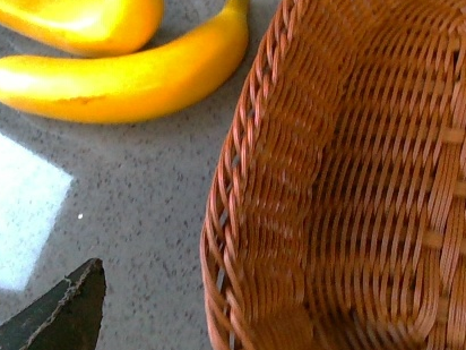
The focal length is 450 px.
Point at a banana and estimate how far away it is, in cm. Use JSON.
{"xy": [137, 87], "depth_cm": 26.3}
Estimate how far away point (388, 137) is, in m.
0.25
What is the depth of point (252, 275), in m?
0.20
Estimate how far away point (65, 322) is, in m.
0.08
